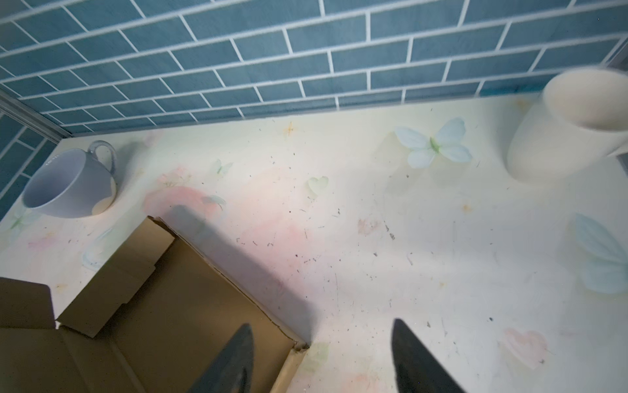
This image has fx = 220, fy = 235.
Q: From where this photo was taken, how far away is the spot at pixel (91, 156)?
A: ~41.7 cm
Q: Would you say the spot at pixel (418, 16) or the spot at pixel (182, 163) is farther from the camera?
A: the spot at pixel (182, 163)
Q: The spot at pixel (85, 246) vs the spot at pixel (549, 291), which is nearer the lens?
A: the spot at pixel (549, 291)
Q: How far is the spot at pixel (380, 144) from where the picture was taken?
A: ~38.1 cm
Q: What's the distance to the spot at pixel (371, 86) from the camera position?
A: ~41.2 cm
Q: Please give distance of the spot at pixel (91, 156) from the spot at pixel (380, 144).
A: ~53.9 cm
